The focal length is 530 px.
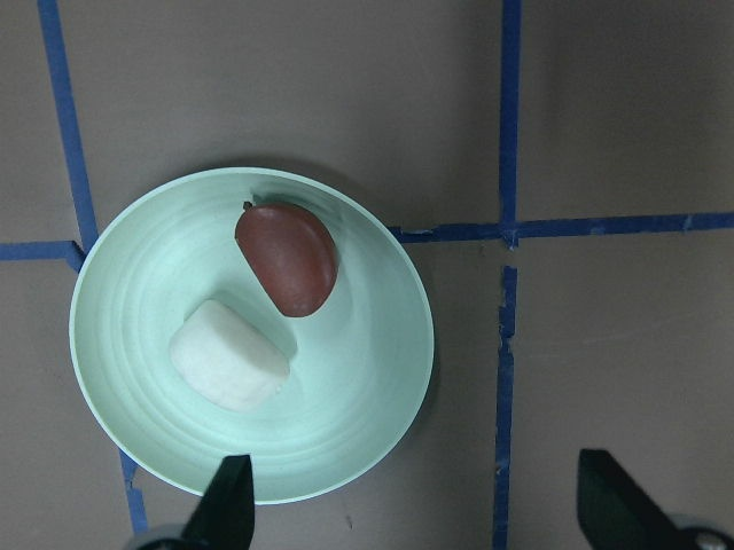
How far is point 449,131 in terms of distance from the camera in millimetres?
295

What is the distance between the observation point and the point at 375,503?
357 mm

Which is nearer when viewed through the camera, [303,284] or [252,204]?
[303,284]

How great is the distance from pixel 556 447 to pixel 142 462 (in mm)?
260

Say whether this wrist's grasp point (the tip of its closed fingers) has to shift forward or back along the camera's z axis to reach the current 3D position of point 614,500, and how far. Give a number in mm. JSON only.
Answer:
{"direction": "back", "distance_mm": 37}

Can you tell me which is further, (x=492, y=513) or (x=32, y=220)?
(x=492, y=513)

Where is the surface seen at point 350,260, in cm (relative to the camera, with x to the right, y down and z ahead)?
(-1.1, -0.9, 30.6)

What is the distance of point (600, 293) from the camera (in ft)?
1.060

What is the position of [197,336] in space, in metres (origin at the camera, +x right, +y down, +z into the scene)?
(-0.092, 0.032, 0.285)

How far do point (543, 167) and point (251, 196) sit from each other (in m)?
0.164

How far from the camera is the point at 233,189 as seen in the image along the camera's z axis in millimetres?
285

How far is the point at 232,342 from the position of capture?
288mm

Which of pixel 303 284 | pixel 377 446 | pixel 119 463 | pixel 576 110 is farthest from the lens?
pixel 119 463

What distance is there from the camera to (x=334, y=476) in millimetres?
326

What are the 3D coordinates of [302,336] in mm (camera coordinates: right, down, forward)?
(-41, 36, 320)

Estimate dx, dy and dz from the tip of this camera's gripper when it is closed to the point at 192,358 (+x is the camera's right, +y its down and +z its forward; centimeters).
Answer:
(-10.7, -1.4, 12.2)

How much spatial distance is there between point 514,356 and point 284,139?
190 millimetres

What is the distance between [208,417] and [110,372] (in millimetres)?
63

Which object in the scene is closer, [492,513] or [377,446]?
[377,446]

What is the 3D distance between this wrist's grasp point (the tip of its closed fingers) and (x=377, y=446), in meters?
0.166

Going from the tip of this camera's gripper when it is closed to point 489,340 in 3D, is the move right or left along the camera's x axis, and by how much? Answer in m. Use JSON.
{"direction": "right", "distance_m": 0.061}

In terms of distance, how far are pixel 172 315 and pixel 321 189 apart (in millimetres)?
121

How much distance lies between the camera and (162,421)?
0.326 metres

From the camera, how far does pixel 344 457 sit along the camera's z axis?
0.328 m

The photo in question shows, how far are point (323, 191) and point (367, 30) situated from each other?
89mm

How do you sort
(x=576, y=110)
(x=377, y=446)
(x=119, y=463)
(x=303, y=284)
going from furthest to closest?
(x=119, y=463) > (x=377, y=446) > (x=576, y=110) > (x=303, y=284)

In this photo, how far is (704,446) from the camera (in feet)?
1.159
